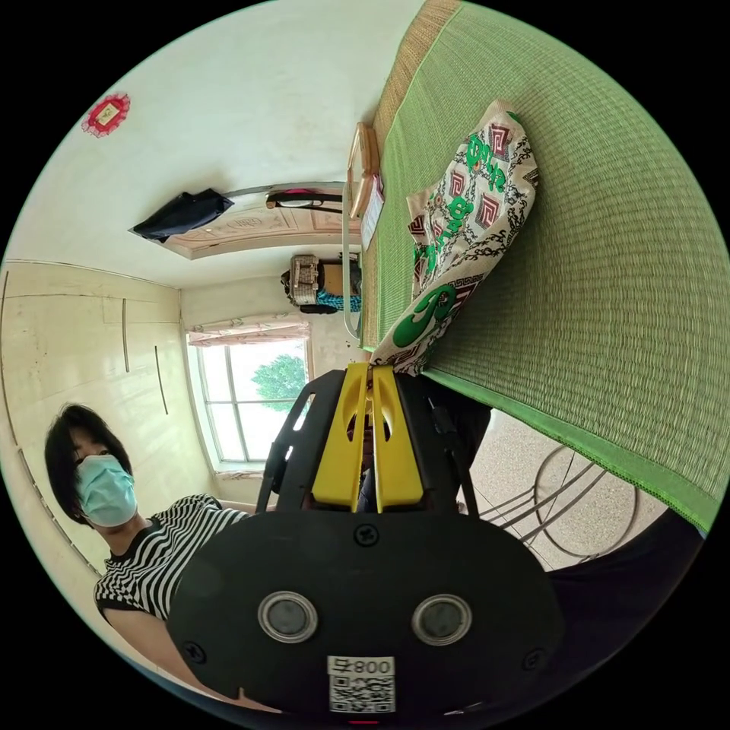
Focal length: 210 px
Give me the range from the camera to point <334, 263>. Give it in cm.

238.5 centimetres

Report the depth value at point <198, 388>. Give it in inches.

113.8 inches

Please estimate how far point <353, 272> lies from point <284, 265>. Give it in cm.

93.5 centimetres

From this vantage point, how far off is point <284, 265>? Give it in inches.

92.6 inches

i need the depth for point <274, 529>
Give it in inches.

1.7 inches

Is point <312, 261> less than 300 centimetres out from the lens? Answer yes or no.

Yes

